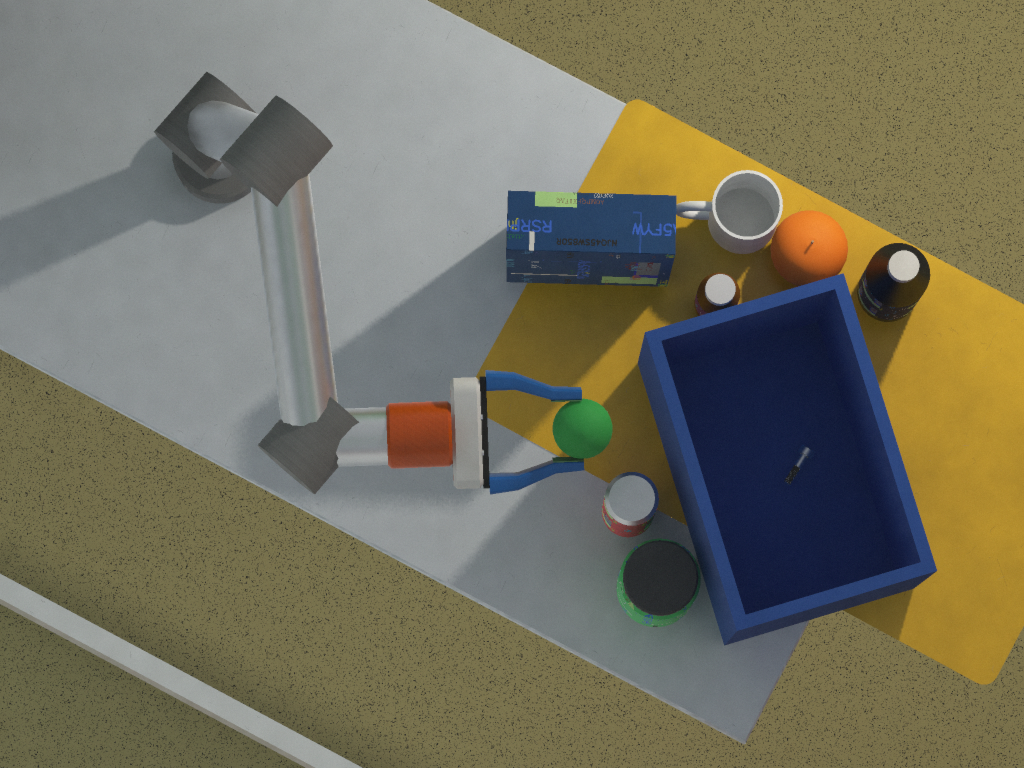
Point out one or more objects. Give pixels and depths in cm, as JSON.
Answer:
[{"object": "mug", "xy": [739, 211], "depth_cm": 396.4}, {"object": "can", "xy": [630, 504], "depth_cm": 379.5}]

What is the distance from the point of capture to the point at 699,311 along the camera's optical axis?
392.5 cm

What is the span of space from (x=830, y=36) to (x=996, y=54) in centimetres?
21.1

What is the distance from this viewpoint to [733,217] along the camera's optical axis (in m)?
3.964

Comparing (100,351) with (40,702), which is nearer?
(100,351)

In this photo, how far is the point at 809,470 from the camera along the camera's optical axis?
3931mm

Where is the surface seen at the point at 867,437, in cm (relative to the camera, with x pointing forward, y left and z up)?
(382.5, -35.0, -5.3)

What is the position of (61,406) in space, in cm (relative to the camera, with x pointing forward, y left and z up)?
(484.2, 56.2, -2.8)

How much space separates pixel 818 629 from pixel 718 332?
108.4 centimetres

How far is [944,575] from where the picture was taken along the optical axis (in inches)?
154.34

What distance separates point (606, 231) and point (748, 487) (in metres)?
0.337

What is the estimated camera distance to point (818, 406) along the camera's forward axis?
3939mm

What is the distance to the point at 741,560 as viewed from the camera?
391.9cm

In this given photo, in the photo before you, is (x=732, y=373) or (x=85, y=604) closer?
(x=732, y=373)

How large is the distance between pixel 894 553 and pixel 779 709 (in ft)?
3.083

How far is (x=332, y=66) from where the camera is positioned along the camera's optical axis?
13.087ft

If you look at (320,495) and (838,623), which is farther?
(838,623)

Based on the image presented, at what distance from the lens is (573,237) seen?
376.1cm
